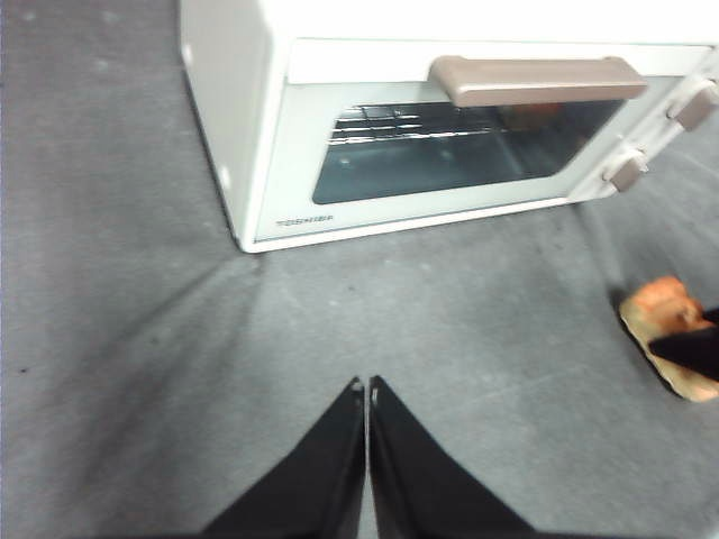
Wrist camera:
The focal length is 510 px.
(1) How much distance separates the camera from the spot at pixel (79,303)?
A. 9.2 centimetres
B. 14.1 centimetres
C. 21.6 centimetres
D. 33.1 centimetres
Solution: D
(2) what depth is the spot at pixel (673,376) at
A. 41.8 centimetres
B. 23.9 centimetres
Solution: A
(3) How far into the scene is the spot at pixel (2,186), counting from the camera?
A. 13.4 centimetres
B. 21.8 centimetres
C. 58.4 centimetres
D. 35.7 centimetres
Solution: D
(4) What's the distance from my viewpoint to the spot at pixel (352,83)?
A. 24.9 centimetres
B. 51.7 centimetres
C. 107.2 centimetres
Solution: A
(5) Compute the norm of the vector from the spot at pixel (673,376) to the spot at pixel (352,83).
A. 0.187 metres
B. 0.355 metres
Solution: B
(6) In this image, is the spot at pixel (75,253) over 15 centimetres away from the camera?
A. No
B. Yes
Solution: B
